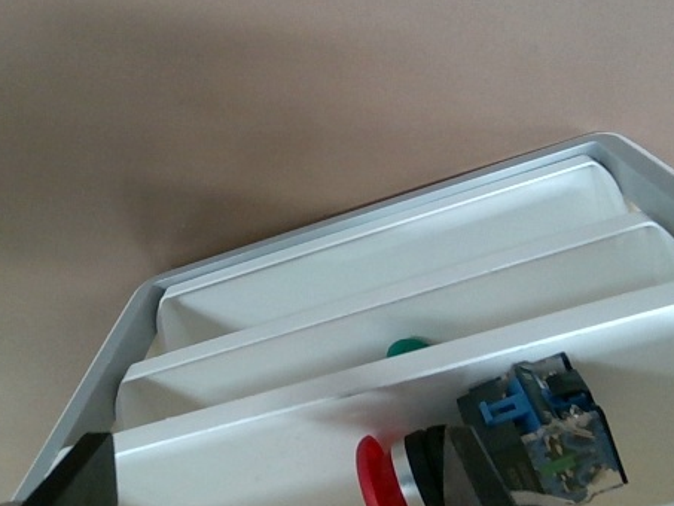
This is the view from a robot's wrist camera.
### From the camera, how far is the spot at (72, 6)?
0.277 meters

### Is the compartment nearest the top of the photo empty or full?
It looks empty.

### Which of the spot at (79, 435) and the spot at (286, 435) is at the greater distance from the camera?
the spot at (79, 435)

### What's the depth to the red-capped switch at (392, 496)?
0.176 meters

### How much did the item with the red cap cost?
The photo can't tell us what it cost.

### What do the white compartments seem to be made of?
They seem to be made of smooth plastic.

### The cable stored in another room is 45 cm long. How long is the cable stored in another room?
45 cm

